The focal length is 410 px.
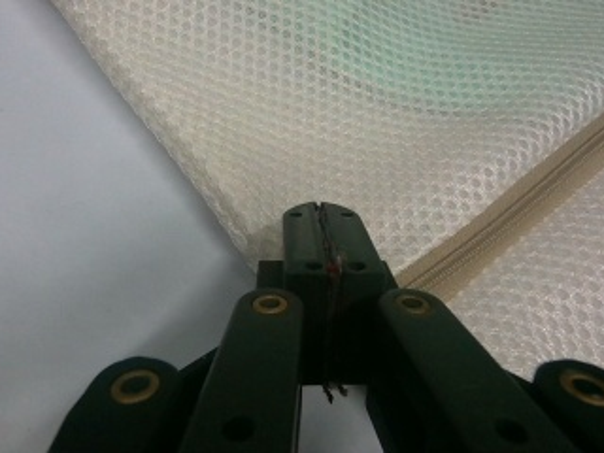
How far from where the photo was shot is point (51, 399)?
0.301 ft

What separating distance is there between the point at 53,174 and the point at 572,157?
175 mm

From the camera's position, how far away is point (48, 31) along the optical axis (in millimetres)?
137

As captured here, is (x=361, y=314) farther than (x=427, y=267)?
No

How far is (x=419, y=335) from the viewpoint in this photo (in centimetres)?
6.4

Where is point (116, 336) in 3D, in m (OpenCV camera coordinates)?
(-0.047, 0.028, 0.100)

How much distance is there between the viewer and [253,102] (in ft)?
0.459

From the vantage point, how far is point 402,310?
0.070m

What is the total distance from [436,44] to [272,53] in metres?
0.068

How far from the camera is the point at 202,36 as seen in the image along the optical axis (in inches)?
5.60

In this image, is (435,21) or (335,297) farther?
(435,21)

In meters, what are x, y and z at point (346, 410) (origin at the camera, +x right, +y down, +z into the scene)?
(0.010, 0.041, 0.092)

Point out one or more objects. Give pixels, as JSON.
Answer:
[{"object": "mesh", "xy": [408, 123]}]

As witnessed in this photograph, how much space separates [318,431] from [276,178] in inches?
2.63

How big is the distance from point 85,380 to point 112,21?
0.115m

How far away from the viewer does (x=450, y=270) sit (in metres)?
0.110

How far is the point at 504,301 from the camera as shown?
0.368 ft

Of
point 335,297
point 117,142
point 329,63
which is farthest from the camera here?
point 329,63
